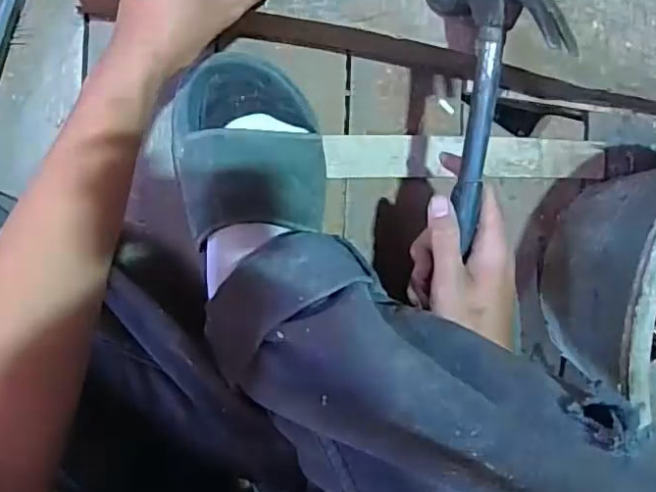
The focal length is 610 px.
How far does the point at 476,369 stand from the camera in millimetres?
269

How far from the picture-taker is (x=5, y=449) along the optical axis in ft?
0.694

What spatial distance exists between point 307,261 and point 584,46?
29.8cm

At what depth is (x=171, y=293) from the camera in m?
0.488

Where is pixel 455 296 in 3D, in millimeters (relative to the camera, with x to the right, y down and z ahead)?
(83, 32, 385)

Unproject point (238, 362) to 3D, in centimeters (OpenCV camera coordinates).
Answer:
(-5.6, 7.4, 37.4)

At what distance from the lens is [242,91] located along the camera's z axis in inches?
16.78

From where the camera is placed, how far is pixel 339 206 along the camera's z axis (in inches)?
20.29

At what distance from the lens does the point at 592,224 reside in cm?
48.7

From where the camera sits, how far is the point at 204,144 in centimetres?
42.5

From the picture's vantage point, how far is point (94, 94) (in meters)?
0.302

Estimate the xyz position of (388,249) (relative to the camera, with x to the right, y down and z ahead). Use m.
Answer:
(0.052, 0.003, 0.521)

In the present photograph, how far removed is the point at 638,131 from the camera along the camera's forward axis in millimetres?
572
